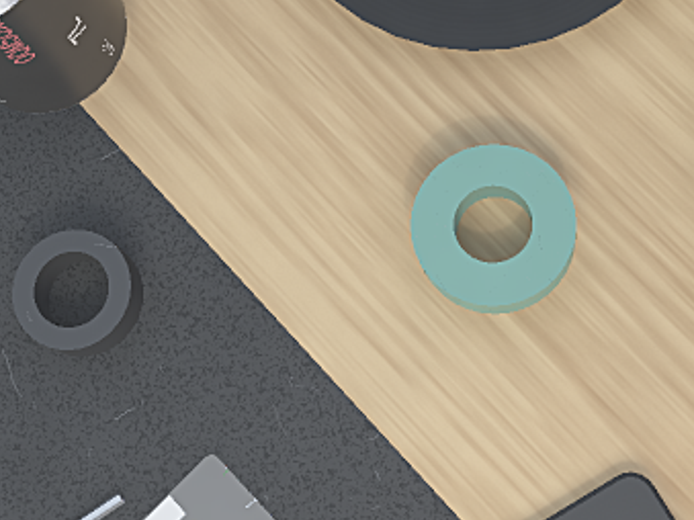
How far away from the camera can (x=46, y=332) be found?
61.6 cm

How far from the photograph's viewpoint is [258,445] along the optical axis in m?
0.613

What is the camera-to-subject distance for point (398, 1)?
0.629 meters

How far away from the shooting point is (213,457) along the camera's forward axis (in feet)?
2.013

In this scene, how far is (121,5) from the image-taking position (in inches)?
25.63
